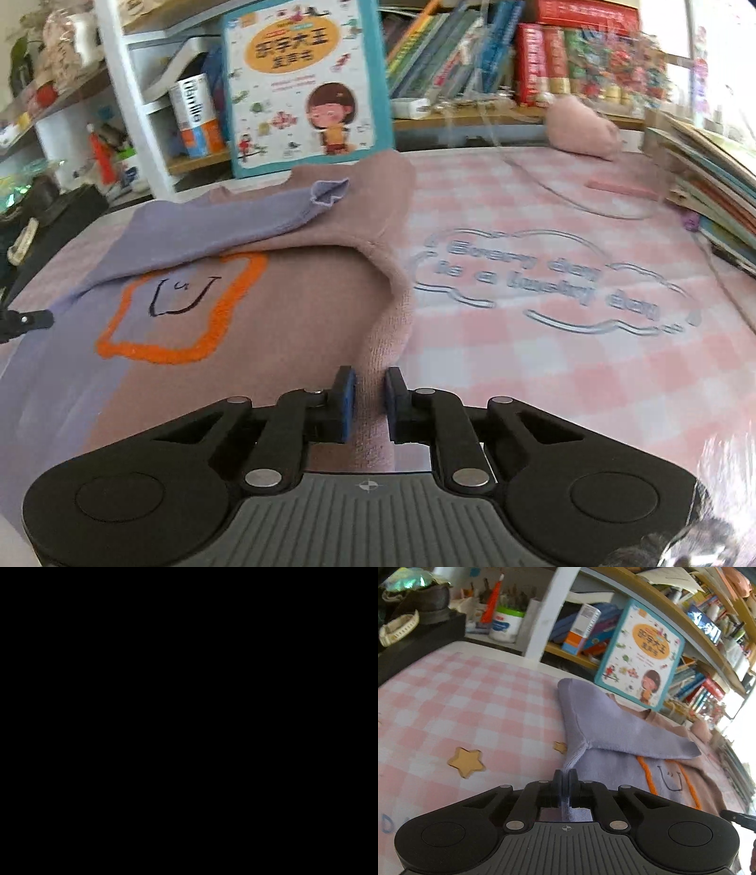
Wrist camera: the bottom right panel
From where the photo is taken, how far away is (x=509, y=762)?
165mm

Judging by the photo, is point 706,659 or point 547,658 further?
point 706,659

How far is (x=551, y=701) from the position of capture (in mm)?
289

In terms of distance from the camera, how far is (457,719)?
175mm

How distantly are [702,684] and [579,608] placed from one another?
582 millimetres

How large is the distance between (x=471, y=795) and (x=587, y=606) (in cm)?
45.8

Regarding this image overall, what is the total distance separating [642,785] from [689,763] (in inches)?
7.60

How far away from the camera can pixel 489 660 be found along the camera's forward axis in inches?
12.68

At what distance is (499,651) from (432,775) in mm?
362

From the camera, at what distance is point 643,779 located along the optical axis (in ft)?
0.722

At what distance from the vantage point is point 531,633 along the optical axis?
1.300ft

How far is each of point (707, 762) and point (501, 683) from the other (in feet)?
1.969

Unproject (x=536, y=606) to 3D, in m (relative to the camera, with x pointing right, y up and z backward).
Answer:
(-0.084, 0.335, -0.390)

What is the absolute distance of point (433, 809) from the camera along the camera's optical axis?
9.5 cm

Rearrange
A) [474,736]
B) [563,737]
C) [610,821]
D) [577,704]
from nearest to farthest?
[610,821], [474,736], [563,737], [577,704]

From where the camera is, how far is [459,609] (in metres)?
0.345

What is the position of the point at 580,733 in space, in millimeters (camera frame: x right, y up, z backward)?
(15, -4, -215)

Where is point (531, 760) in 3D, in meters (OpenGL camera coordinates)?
(-0.037, -0.031, -0.180)

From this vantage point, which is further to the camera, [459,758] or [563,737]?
[563,737]

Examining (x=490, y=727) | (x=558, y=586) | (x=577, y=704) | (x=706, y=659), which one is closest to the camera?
(x=490, y=727)

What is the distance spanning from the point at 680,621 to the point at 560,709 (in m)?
0.509

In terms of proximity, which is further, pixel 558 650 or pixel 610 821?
pixel 558 650

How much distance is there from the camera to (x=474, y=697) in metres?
0.215
